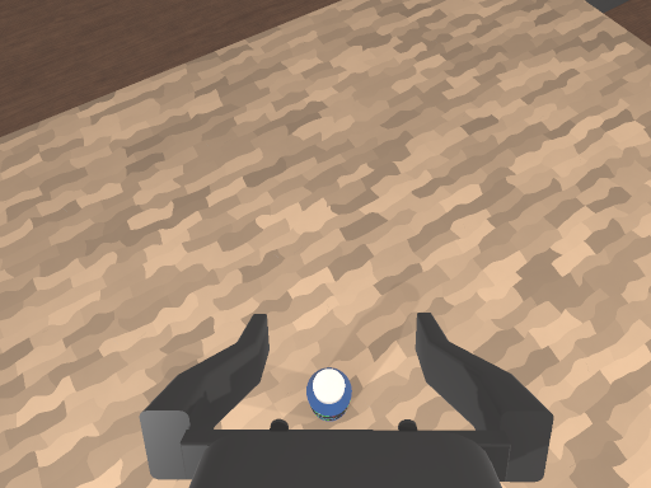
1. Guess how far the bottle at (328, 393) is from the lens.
38.7 centimeters
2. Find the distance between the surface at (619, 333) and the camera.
52.8 centimeters
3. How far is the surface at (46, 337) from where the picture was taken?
53.5 centimeters
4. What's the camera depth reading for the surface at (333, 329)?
53.5 centimeters
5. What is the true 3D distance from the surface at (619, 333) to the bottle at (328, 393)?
39.4 centimeters
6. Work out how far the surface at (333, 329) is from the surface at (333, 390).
14.9 centimeters
